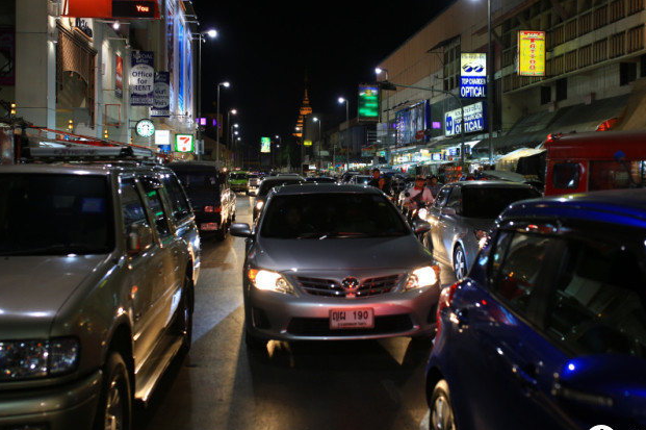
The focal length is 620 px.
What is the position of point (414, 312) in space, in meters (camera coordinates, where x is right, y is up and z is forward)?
(0.84, -0.90, 5.69)

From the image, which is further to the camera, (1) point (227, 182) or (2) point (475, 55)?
(2) point (475, 55)

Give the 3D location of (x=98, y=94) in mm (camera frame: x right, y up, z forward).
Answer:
(-10289, 5541, 28555)

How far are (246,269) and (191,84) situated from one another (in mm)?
64013

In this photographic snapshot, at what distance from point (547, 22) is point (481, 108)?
692cm

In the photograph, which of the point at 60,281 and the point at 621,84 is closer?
the point at 60,281

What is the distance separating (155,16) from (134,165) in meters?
13.5

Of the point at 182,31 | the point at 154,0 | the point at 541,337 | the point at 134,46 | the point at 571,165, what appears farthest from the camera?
the point at 182,31

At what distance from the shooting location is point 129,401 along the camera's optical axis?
12.5 ft

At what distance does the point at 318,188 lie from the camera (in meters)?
7.74

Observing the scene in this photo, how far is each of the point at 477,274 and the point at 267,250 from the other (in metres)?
3.12

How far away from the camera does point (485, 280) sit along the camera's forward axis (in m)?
3.29

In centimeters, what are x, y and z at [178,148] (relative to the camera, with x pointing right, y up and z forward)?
(-1193, 552, 5140)

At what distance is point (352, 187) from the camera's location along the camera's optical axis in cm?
772

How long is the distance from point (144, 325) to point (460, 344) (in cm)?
229

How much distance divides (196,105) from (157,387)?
2946 inches

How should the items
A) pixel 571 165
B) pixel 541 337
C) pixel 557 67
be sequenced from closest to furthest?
1. pixel 541 337
2. pixel 571 165
3. pixel 557 67

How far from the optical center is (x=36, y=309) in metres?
3.04

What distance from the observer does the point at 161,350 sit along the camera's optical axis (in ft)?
17.2

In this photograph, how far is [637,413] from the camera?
1.70m

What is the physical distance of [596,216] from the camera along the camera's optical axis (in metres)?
2.27

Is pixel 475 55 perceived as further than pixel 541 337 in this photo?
Yes

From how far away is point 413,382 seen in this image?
5.41m
